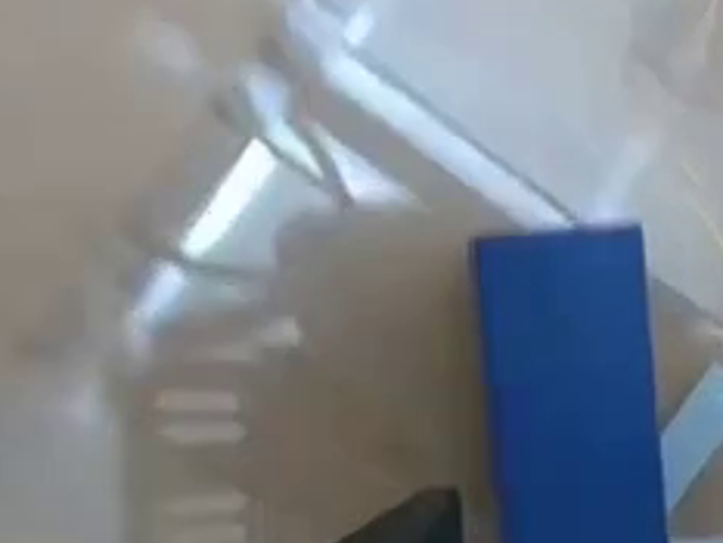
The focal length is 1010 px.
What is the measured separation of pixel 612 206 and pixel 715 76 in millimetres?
28

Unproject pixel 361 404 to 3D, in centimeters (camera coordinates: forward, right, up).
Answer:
(16.5, 0.1, -2.2)

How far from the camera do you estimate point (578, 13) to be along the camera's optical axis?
16.4cm

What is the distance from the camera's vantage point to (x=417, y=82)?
166mm

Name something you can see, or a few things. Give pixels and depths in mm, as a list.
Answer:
- blue bar (578, 479): 139 mm

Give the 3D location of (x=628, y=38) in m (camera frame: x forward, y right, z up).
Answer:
(0.164, 0.044, 0.038)

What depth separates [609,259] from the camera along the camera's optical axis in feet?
0.455

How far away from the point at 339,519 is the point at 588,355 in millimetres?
52

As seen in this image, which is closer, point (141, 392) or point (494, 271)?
point (494, 271)

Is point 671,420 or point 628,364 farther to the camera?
point 671,420

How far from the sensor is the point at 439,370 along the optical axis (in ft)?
0.539

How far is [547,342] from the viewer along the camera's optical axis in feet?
0.460

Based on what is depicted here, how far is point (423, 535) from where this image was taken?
8.9cm

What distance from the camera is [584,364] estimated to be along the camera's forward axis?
14.0 cm

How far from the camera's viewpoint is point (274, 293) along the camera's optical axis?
166 mm

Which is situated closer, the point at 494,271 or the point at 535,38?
the point at 494,271
